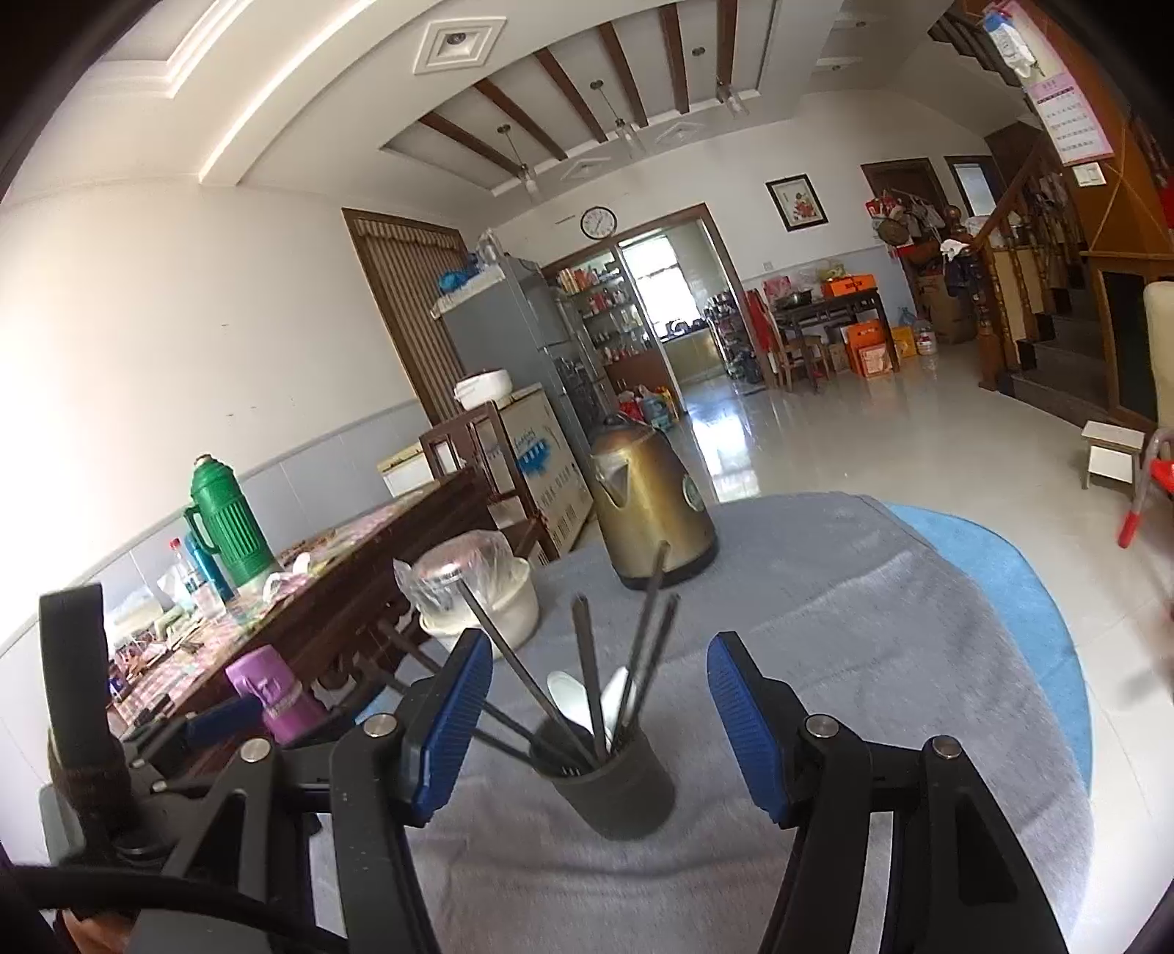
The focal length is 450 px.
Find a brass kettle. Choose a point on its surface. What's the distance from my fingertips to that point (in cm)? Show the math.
Where the fingertips would meet: at (597, 640), depth ≈ 12.9 cm
Brass kettle: at (646, 494), depth ≈ 56.1 cm
Forward = object depth − fingertip depth = 56.1 − 12.9 = 43.2 cm
Right of the fingertips ≈ 6.4 cm
Down from the fingertips ≈ -6.3 cm
Total distance = √(forward² + right² + down²) = √(43.2² + 6.4² + (-6.3)²) = 44.1 cm
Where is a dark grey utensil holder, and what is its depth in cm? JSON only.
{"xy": [625, 800], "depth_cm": 25.9}
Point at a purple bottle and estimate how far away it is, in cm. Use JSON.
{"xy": [258, 674], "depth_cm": 31.5}
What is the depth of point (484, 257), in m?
2.643
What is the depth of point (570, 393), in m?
2.982
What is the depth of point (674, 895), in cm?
21.9
